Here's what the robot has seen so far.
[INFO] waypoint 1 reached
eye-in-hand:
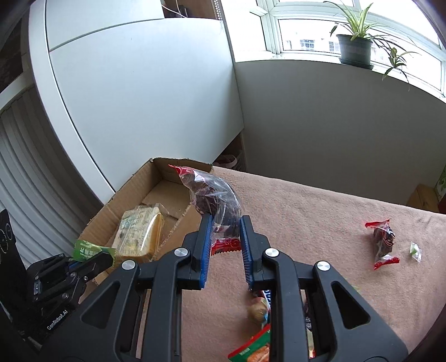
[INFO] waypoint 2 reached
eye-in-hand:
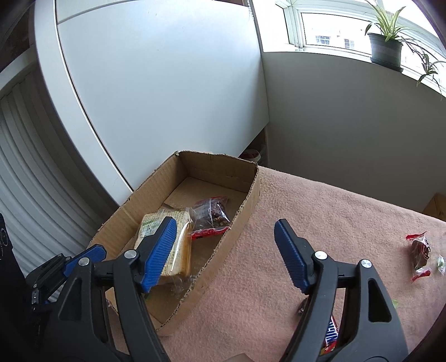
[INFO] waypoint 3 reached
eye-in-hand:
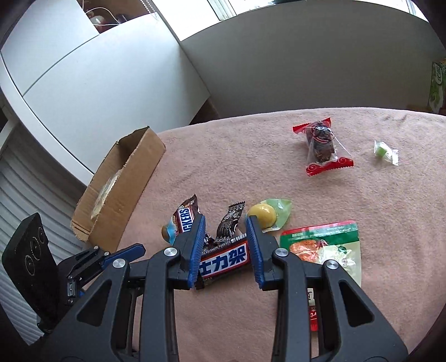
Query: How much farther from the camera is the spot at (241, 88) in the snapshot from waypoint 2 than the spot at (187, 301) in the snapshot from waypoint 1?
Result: 12.8 in
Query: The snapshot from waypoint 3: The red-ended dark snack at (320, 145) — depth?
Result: approximately 6.3 in
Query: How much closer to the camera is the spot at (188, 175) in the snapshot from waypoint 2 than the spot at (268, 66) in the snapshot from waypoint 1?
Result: 8.3 in
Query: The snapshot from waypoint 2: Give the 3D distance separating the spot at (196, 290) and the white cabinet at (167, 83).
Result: approximately 13.6 in
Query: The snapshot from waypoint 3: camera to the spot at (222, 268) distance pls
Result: approximately 5.4 in
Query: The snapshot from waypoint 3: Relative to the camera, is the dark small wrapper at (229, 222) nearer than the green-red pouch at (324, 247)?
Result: no
